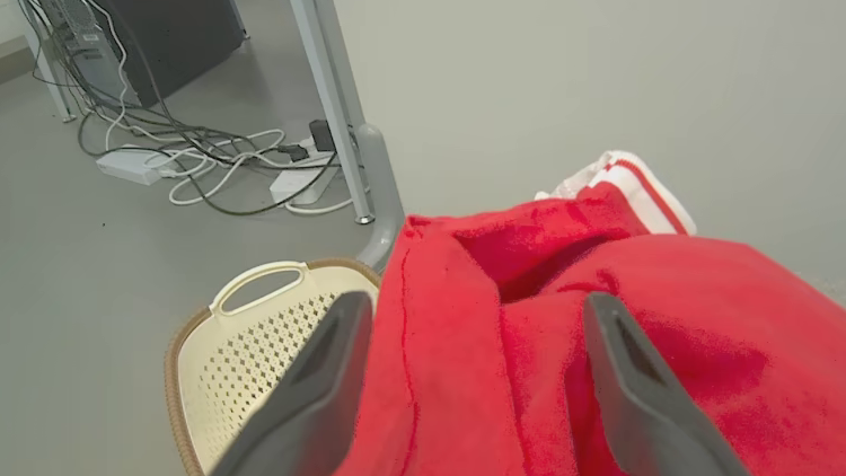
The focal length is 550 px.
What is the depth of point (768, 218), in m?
0.55
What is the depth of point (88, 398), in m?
0.80
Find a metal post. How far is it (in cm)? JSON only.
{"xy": [334, 49], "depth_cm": 69.4}
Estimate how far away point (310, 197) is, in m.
1.09
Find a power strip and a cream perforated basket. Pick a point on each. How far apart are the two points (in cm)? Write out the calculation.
Power strip: pixel (132, 165), depth ≈ 133.7 cm
Cream perforated basket: pixel (245, 354), depth ≈ 63.1 cm
Gap across the image ≈ 70.0 cm
Depth gap = 133.7 − 63.1 = 70.6 cm
Straight-line distance = √(gap across the image² + depth gap²) = √(70.0² + 70.6²) = 99.4 cm
